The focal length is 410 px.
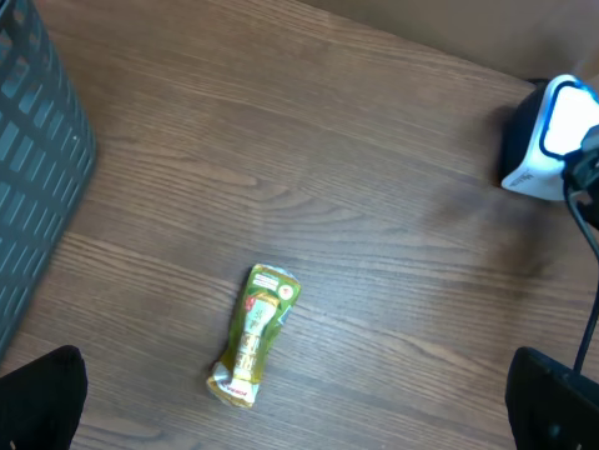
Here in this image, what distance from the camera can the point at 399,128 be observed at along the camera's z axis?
0.513m

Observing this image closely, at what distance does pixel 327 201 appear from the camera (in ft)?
1.568

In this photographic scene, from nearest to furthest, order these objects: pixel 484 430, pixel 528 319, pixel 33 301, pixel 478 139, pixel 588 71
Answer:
pixel 588 71, pixel 33 301, pixel 484 430, pixel 528 319, pixel 478 139

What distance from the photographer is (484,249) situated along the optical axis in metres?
0.494

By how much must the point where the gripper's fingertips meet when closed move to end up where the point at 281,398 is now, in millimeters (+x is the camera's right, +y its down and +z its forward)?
(-16, 148, 329)

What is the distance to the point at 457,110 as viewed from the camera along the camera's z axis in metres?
0.531

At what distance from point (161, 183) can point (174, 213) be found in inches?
1.50

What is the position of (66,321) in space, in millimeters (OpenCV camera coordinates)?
(-241, 100, 410)

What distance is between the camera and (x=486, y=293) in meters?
0.482

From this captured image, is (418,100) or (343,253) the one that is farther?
(418,100)

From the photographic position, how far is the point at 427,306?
46.8 centimetres

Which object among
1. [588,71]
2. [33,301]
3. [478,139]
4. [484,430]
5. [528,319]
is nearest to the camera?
[588,71]

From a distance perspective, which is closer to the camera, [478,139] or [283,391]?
[283,391]

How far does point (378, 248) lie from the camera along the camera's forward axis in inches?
18.70

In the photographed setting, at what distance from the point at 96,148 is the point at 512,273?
1.628ft

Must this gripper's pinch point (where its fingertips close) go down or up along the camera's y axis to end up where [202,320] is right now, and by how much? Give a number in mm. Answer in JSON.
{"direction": "down", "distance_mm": 68}

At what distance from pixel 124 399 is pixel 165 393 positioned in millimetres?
41

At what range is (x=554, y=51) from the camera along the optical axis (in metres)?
0.506

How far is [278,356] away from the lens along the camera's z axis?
1.418 feet

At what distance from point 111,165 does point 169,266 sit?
134 mm

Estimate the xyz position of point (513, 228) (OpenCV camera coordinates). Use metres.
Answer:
(0.264, 0.004, 0.505)

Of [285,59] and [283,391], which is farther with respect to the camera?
[285,59]

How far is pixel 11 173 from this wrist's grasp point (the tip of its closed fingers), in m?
0.278

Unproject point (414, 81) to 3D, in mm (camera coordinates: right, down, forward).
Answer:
(150, -186, 531)

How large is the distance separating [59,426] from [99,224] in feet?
1.294

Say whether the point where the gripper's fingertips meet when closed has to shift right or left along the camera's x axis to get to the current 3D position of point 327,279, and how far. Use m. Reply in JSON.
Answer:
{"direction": "right", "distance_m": 0.034}

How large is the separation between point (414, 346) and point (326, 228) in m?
0.166
